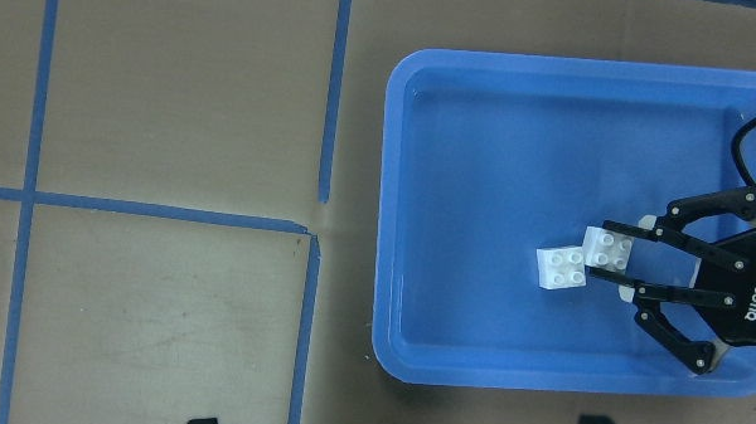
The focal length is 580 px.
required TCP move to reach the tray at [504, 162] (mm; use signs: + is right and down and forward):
110, -62, 341
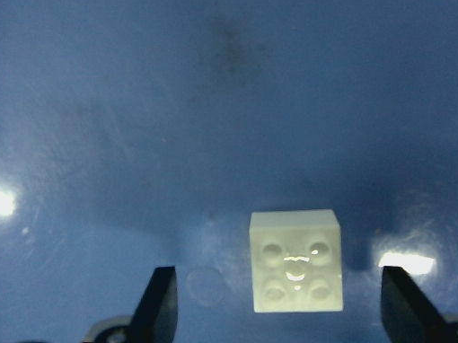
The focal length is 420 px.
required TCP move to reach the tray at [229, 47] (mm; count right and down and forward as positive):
-20, -88, 10
